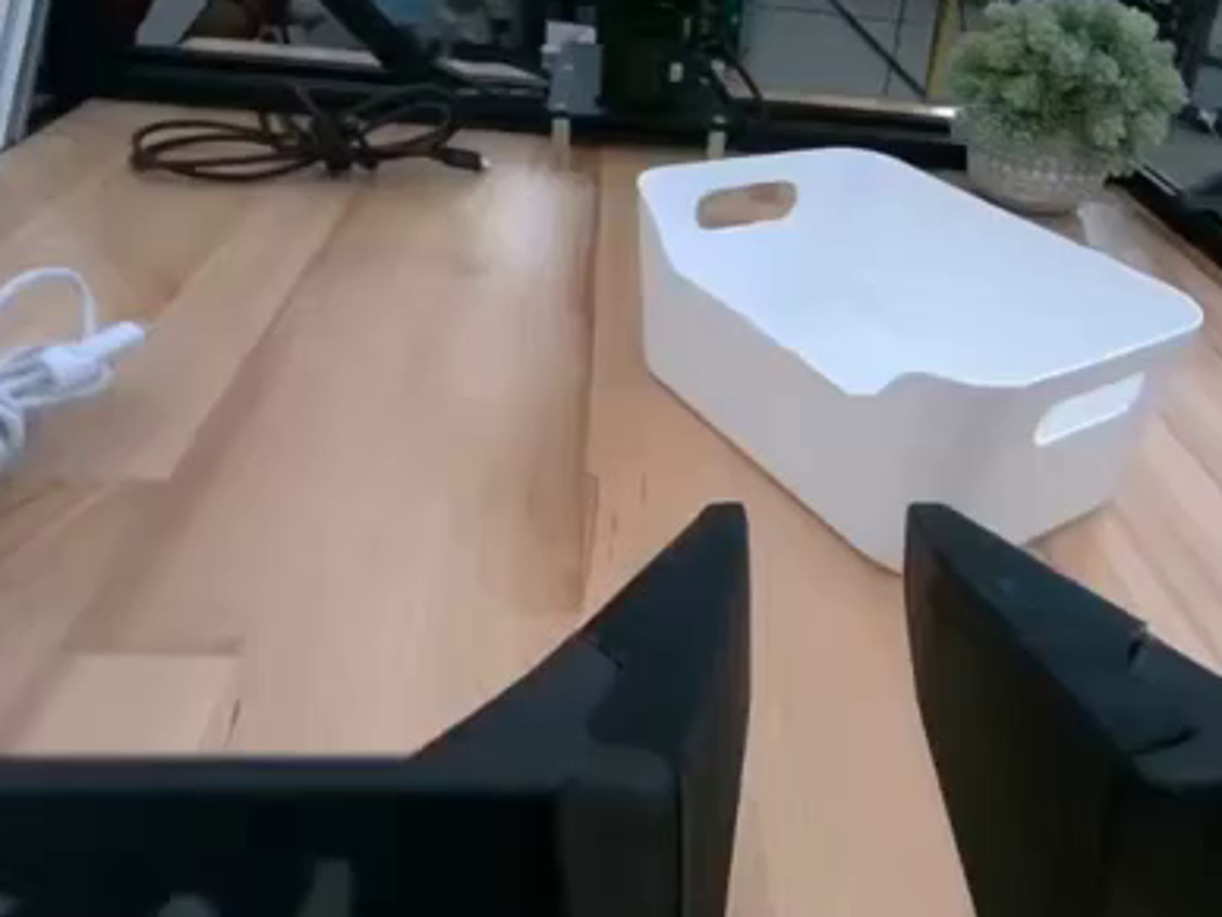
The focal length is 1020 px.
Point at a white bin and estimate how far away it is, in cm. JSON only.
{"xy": [971, 332], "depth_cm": 45.2}
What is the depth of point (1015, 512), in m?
0.338
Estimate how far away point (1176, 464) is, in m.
0.424
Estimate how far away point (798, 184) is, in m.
0.471
